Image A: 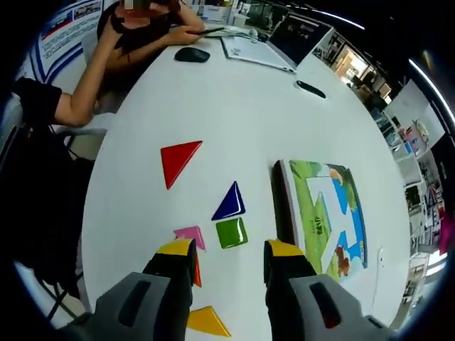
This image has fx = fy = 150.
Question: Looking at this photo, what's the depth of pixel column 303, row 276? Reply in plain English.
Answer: From the look of it, pixel column 303, row 276 is 0.063 m from the camera.

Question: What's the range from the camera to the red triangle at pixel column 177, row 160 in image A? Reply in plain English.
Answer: The distance between the lens and the red triangle at pixel column 177, row 160 in image A is 0.189 m.

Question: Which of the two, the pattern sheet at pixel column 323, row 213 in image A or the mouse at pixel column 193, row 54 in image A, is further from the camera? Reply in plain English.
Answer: Of the pair the pattern sheet at pixel column 323, row 213 in image A and the mouse at pixel column 193, row 54 in image A, the one farther out is the mouse.

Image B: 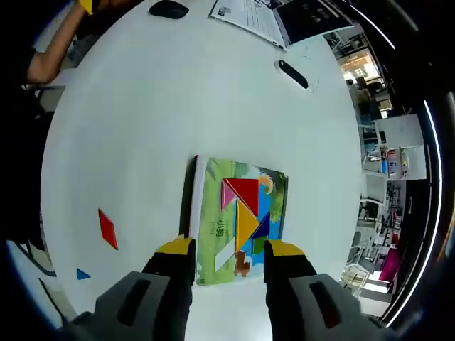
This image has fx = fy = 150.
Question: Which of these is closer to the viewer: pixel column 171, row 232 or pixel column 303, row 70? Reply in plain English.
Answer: Between pixel column 303, row 70 and pixel column 171, row 232, the nearer to the camera turns out to be pixel column 171, row 232.

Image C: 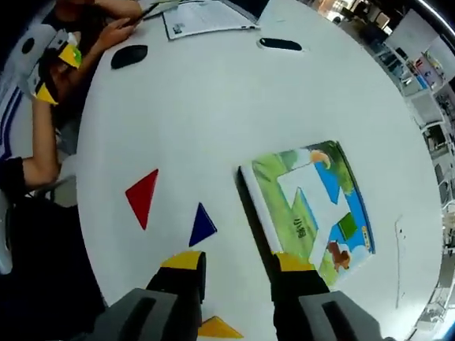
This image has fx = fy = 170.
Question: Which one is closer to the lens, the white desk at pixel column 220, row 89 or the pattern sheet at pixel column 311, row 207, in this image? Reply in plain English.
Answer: Of the white desk at pixel column 220, row 89 and the pattern sheet at pixel column 311, row 207, the shallower in depth is the pattern sheet.

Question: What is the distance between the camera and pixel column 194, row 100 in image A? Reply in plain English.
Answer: Measured from the camera, pixel column 194, row 100 in image A is 0.248 m away.

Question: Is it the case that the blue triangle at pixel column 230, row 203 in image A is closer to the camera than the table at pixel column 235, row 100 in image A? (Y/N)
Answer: Y

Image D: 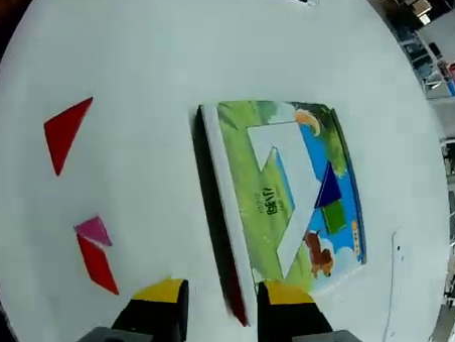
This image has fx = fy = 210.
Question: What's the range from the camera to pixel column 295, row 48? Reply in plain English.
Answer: Pixel column 295, row 48 has a depth from the camera of 0.278 m.

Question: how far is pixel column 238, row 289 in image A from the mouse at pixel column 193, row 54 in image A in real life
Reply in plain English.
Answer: Measured in 3D, the distance from the mouse at pixel column 193, row 54 in image A to pixel column 238, row 289 in image A is 0.501 m.

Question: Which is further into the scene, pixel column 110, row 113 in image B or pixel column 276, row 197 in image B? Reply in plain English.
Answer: Comparing pixel column 276, row 197 in image B and pixel column 110, row 113 in image B, the more distant object is pixel column 276, row 197 in image B.

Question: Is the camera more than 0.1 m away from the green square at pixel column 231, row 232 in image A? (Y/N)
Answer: Y

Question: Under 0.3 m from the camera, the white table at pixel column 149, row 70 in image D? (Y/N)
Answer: Y

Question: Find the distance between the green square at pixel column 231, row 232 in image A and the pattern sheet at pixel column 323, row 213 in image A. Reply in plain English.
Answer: The distance of the green square at pixel column 231, row 232 in image A from the pattern sheet at pixel column 323, row 213 in image A is about 0.130 m.

